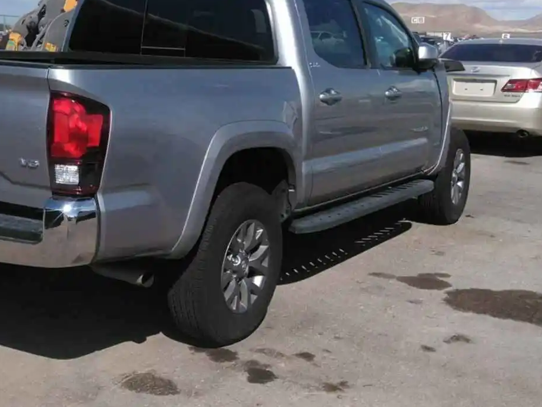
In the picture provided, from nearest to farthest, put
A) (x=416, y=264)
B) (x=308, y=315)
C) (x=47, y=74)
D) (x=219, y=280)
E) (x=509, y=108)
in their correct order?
(x=47, y=74), (x=219, y=280), (x=308, y=315), (x=416, y=264), (x=509, y=108)

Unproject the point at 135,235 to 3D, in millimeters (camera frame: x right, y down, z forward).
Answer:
(-604, 142, 3780)

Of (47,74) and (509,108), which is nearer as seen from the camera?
(47,74)

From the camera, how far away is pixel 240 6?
17.1ft

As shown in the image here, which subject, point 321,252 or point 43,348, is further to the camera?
point 321,252

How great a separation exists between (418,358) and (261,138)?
1.41 m

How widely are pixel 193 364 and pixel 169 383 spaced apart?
0.89 ft

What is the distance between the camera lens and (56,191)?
3.52 meters

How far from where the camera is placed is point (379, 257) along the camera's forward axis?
21.7 feet

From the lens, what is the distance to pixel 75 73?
3438 millimetres

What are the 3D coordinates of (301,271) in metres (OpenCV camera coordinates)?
(0.20, 0.47, 6.07)

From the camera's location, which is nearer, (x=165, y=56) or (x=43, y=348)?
(x=43, y=348)

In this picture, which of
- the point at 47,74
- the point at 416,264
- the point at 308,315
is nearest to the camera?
the point at 47,74

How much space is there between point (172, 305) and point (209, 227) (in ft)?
1.48

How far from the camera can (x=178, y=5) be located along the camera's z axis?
5447 millimetres

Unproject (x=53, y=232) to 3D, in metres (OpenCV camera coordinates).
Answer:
(-0.90, 0.12, 3.48)

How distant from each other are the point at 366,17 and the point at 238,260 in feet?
8.02

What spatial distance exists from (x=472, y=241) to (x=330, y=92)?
2.55 metres

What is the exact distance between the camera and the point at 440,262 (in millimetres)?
6559

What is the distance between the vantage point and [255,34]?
17.0 feet

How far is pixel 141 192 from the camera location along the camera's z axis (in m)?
3.78

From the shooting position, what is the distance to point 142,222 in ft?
12.5

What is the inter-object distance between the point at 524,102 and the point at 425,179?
495cm
